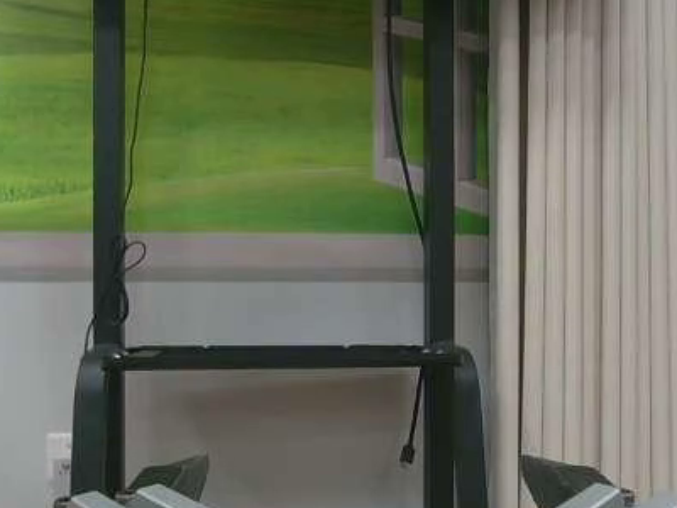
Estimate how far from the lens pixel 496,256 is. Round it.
roughly 108cm
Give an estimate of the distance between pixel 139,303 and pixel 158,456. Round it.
roughly 26cm
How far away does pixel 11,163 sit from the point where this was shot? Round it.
roughly 112cm
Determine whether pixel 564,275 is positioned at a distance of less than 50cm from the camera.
no
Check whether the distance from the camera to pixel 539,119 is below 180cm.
yes
